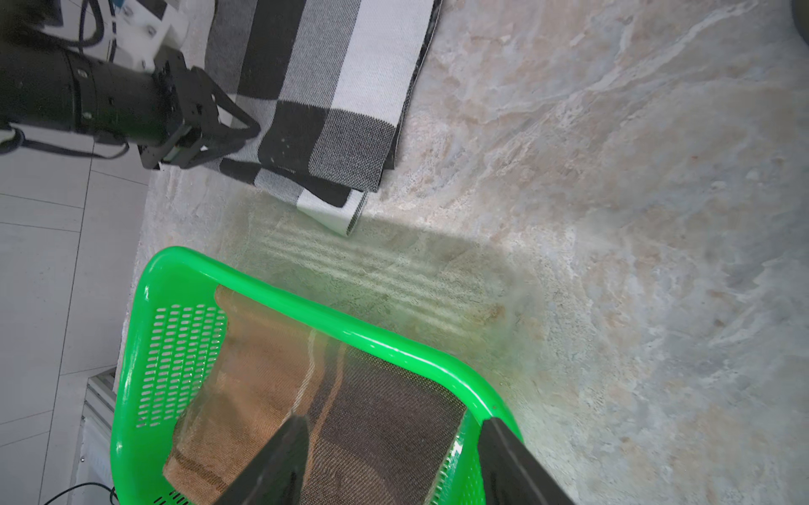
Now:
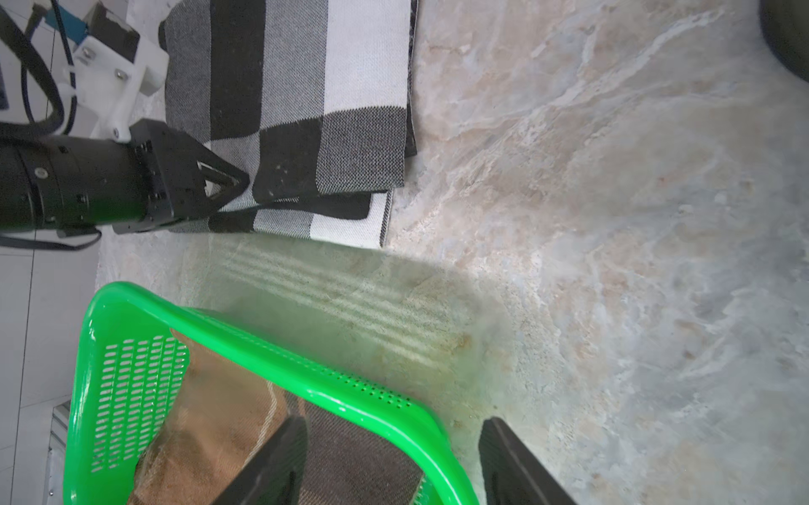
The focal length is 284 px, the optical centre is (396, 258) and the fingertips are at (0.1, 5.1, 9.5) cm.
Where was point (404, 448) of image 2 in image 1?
[452, 388]
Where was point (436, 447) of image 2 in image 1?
[482, 386]
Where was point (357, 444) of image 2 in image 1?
[392, 404]
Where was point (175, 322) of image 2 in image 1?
[229, 280]
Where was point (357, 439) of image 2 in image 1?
[393, 399]
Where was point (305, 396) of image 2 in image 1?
[356, 343]
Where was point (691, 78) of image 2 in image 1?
[726, 63]
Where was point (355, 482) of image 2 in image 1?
[390, 440]
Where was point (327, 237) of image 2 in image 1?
[363, 214]
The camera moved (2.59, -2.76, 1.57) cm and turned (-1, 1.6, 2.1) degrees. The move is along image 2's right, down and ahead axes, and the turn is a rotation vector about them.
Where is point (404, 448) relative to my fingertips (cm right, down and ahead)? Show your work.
In image 1: (452, 388)
Lens distortion: small
With the camera's turn undone = (452, 388) rotated by (1, -1.6, -2.1) degrees = (448, 379)
Disparity in y = 379 - 448 = -69 px
Pixels from centre = 379 - 258 = 121 px
Depth = (focal length * move down - pixels from centre * move ahead) / disparity = (284 * (-2.76) - 121 * 1.57) / (-69) = (-783.84 - 189.97) / (-69) = -973.81 / (-69) = 14.1 cm
Right of the camera ≈ 0.4 cm
Down from the camera ≈ 8.8 cm
Offset = (right, down, depth) - fingertips = (0.4, 8.8, 14.1) - (0.1, 5.1, 9.5) = (0.3, 3.7, 4.6) cm
Would closing now pinch that exact spot? no
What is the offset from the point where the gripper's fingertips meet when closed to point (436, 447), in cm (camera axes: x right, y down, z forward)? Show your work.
In image 1: (482, 386)
Lens distortion: small
With the camera's turn undone = (482, 386) rotated by (1, -1.6, -2.1) degrees = (477, 376)
Disparity in y = 376 - 447 = -71 px
Pixels from centre = 376 - 258 = 118 px
Depth = (focal length * move down - pixels from centre * move ahead) / disparity = (284 * (-2.76) - 118 * 1.57) / (-71) = (-783.84 - 185.26) / (-71) = -969.1 / (-71) = 13.6 cm
Right of the camera ≈ 1.9 cm
Down from the camera ≈ 8.4 cm
Offset = (right, down, depth) - fingertips = (1.9, 8.4, 13.6) - (0.1, 5.1, 9.5) = (1.8, 3.3, 4.1) cm
Would closing now pinch that exact spot? no
